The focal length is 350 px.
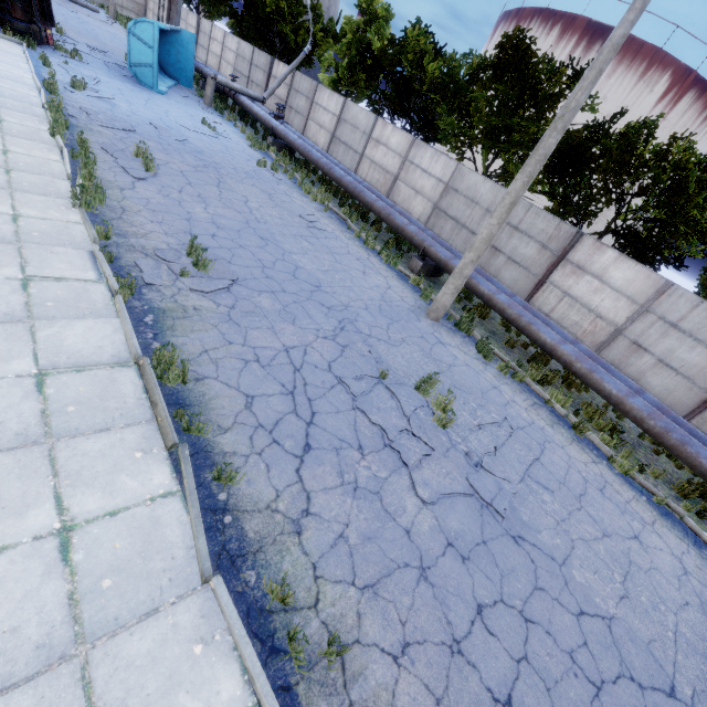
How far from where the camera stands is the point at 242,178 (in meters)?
13.2

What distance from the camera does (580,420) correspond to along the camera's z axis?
8.70 m

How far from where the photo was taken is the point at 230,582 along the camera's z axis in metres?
3.39

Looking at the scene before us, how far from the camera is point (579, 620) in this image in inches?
185

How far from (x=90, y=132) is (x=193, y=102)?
1268 cm

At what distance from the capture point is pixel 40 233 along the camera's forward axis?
6.09 metres

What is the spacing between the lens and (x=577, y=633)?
4.55m

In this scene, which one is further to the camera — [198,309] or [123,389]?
[198,309]

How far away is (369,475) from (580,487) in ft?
15.9

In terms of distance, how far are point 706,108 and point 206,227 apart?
95.6m

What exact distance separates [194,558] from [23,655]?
1.23m

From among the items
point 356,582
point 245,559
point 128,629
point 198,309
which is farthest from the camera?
point 198,309

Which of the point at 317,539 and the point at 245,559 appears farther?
the point at 317,539

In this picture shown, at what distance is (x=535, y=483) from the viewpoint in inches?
259

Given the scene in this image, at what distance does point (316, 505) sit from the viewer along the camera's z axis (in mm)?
4383

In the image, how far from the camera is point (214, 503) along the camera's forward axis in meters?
3.90

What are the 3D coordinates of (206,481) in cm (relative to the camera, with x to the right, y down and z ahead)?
(-169, 146, 404)

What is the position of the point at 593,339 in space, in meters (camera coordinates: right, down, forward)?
(8.01, -0.46, 11.78)

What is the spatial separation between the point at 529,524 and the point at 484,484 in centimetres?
89

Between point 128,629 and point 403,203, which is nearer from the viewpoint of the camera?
point 128,629

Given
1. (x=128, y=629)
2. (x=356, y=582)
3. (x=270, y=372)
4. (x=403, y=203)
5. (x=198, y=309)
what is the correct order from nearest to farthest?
(x=128, y=629) < (x=356, y=582) < (x=270, y=372) < (x=198, y=309) < (x=403, y=203)

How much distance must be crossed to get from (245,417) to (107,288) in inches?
128

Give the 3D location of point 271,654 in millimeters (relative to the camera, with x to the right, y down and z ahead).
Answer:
(-726, 2654, 3117)
